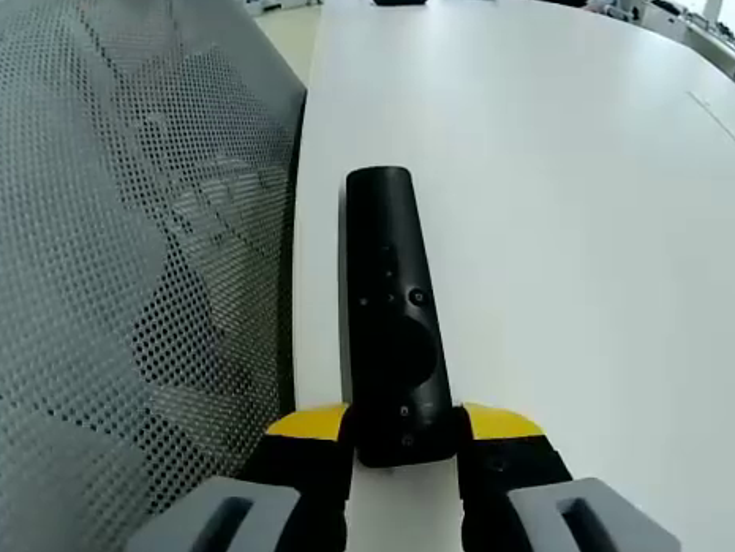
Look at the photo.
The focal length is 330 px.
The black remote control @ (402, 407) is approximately 3.5 centimeters in width.
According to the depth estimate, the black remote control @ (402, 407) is 11.1 centimeters from the camera.
